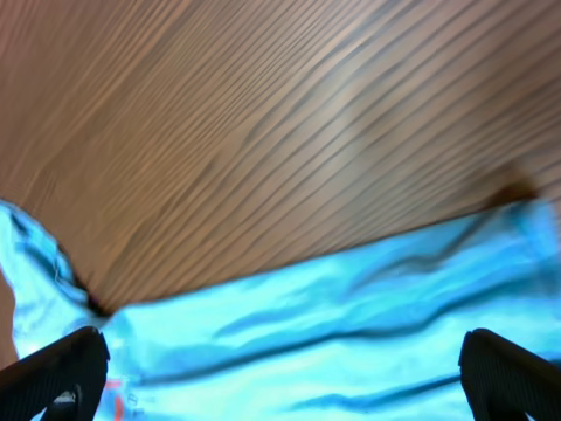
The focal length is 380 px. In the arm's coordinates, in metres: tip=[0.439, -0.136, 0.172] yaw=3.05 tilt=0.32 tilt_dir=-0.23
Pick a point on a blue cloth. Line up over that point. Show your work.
Blue cloth: pixel (321, 339)
Going straight down, the gripper lands at: (367, 166)
Gap right in the picture ~ -0.023 m
Gap up in the picture ~ -0.150 m
Picture right, in the arm's axes = (cos(yaw), sin(yaw)) = (cos(3.05), sin(3.05)) = (-0.996, 0.091)
Picture up, in the arm's axes = (-sin(yaw), cos(yaw)) = (-0.091, -0.996)
Move = gap right * picture right + gap up * picture up = -0.023 * (-0.996, 0.091) + (-0.150) * (-0.091, -0.996) = (0.037, 0.147) m
Goal = tip + move = (0.439, -0.136) + (0.037, 0.147) = (0.476, 0.011) m
Distance to move = sqrt(0.037**2 + 0.147**2) = 0.152 m
Already lined up (within 0.02 m)? 0.152 >= 0.02, so no
